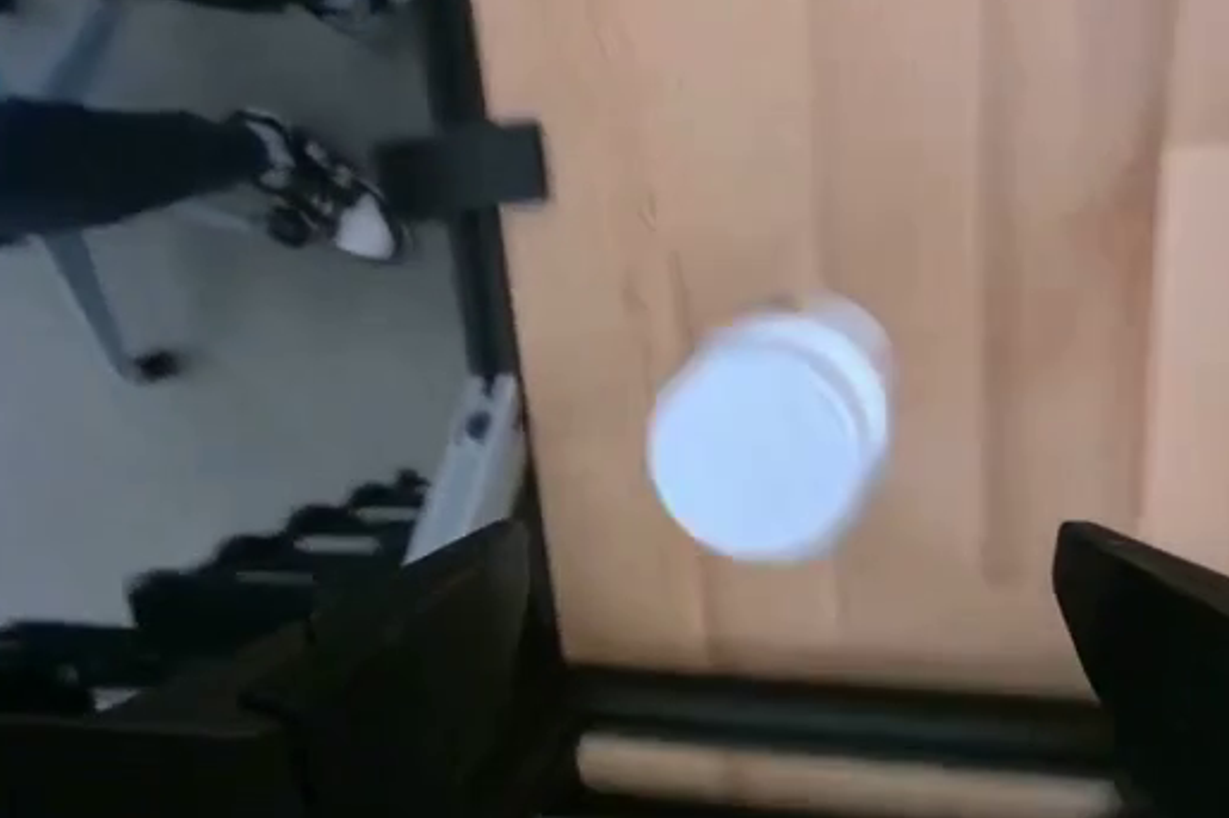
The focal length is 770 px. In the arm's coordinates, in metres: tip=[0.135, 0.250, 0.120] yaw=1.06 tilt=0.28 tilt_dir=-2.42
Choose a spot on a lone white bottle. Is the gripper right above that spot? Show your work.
Lone white bottle: pixel (769, 432)
Spot straight below the gripper: (838, 460)
Error right in the image ≈ -0.013 m
Error up in the image ≈ 0.005 m
Image right, in the arm's axes = (cos(yaw), sin(yaw)) = (cos(1.06), sin(1.06)) = (0.489, 0.872)
Image up, in the arm's axes = (-sin(yaw), cos(yaw)) = (-0.872, 0.489)
Move = error right × image right + error up × image up = -0.013 × (0.489, 0.872) + 0.005 × (-0.872, 0.489) = (-0.011, -0.009) m
New position = tip + move = (0.135, 0.250) + (-0.011, -0.009) = (0.124, 0.241) m
Distance to move = √((-0.011)² + (-0.009)²) = 0.014 m
Lined up (within 0.02 m)? 0.014 < 0.02, so yes
